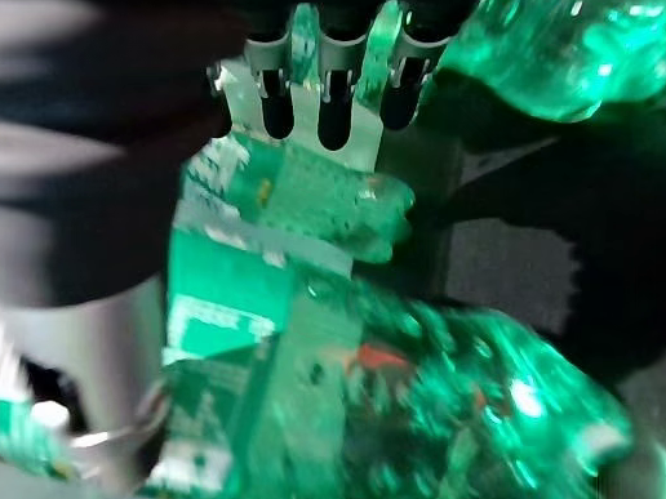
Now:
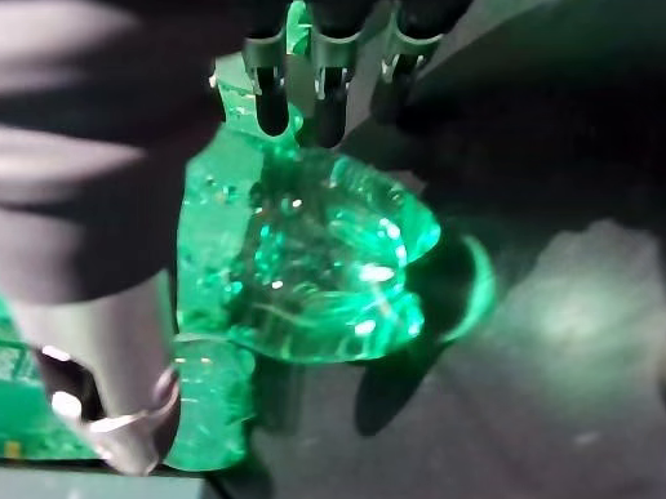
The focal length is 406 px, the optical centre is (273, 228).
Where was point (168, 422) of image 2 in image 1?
on the gripper
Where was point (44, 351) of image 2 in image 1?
on the gripper
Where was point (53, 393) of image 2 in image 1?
on the gripper
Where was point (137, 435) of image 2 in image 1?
on the gripper
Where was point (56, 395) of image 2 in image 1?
on the gripper
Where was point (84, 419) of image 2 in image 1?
on the gripper
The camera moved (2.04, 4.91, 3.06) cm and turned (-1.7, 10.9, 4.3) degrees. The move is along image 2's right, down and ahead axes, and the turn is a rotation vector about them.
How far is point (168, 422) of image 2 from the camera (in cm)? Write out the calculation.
Match in image 1: it moves with the camera, so can't triangulate
Estimated depth ~ 8.7 cm
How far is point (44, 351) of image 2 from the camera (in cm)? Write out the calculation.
Match in image 1: it moves with the camera, so can't triangulate
Estimated depth ~ 7.0 cm
